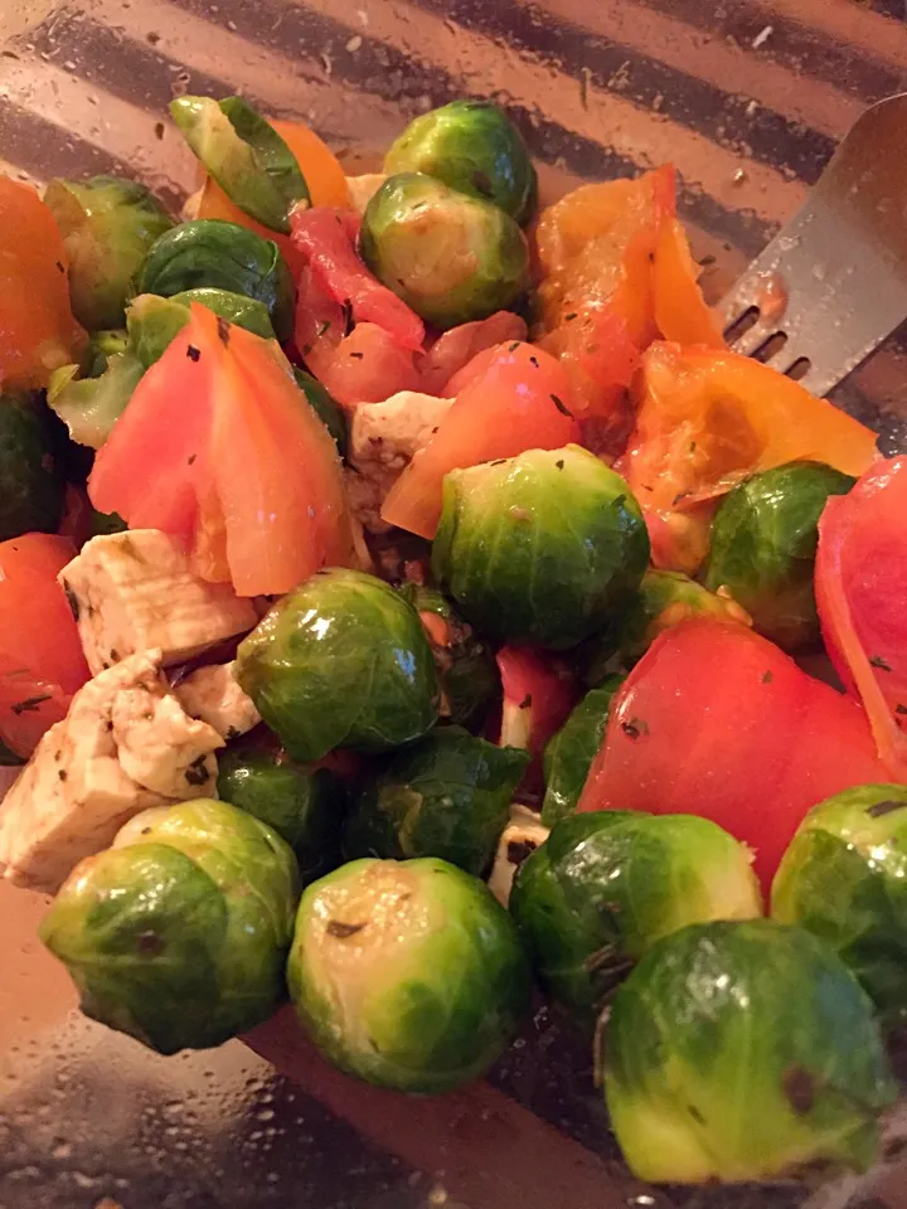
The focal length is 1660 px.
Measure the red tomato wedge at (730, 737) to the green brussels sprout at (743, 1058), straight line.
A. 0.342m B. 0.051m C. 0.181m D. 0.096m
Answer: B
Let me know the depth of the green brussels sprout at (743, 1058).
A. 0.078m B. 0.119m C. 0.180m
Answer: C
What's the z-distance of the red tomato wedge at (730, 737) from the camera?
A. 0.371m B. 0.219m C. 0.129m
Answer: B
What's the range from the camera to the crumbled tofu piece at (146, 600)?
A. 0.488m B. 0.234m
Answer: B
